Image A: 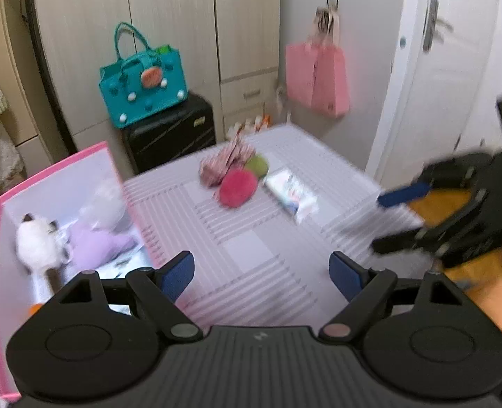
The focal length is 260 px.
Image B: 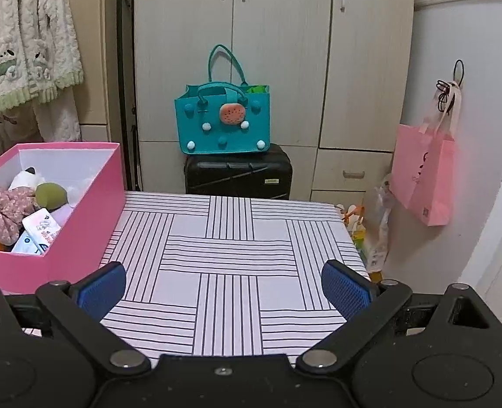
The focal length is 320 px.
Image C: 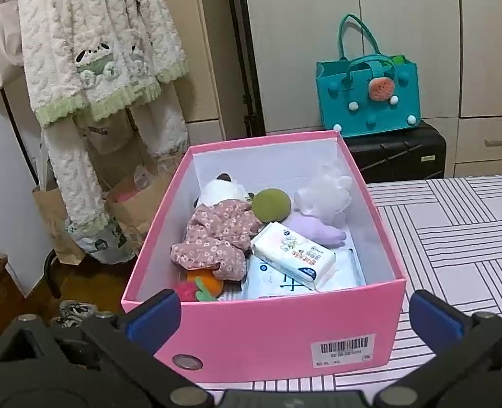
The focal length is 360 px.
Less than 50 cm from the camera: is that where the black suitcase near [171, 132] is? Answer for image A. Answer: No.
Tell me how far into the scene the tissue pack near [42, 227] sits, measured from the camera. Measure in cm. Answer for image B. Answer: 36.8 cm.
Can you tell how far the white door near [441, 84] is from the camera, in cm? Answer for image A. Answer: 83.2 cm.
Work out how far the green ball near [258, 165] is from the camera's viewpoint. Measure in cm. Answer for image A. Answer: 40.3 cm.
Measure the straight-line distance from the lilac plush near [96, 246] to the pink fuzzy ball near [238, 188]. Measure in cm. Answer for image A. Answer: 21.2 cm.
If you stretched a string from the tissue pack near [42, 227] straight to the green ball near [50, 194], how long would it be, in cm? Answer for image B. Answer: 6.6 cm.
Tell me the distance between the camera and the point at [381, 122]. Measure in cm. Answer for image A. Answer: 84.7 cm.
